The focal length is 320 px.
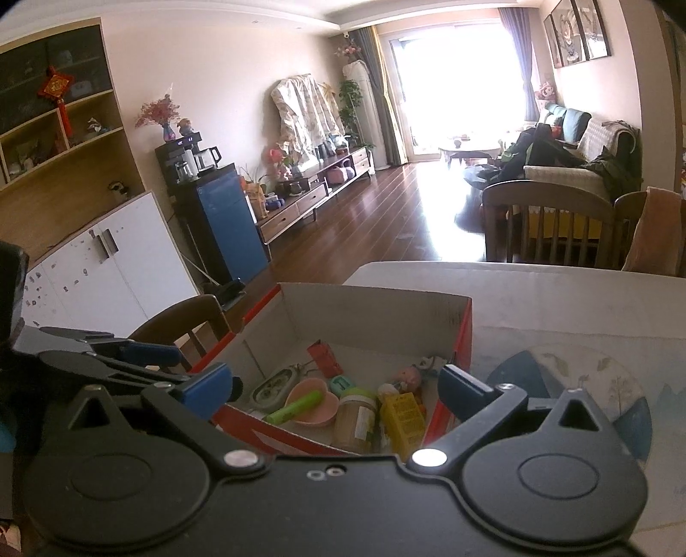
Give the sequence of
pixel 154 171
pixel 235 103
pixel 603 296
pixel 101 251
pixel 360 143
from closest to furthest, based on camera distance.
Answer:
pixel 603 296 < pixel 101 251 < pixel 154 171 < pixel 235 103 < pixel 360 143

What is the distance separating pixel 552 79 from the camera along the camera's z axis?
2956mm

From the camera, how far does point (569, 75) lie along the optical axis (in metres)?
2.226

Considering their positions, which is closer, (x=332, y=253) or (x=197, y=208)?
(x=197, y=208)

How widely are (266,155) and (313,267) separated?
1442mm

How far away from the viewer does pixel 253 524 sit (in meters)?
0.042

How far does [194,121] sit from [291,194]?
4.086 ft

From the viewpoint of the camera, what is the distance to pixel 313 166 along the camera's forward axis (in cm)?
353.2

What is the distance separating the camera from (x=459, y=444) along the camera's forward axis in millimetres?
61

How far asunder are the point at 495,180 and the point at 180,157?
96.15 inches

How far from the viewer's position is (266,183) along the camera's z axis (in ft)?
10.108

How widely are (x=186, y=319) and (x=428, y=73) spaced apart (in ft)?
16.130

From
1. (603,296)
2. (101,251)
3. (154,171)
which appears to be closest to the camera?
(603,296)

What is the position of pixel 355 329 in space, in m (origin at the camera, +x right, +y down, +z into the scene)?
(0.025, 0.052, 0.462)

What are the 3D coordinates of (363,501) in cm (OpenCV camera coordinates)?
(0.4, 3.7, 4.7)

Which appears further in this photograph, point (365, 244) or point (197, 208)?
point (365, 244)

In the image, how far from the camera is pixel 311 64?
3460mm

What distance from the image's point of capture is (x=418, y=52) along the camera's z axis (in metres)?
3.701

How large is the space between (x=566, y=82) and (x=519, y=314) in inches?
161.02

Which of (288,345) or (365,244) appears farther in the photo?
(365,244)

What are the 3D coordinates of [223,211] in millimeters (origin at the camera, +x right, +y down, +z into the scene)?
(-850, -610, 2196)

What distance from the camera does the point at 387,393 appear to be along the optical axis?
341 mm
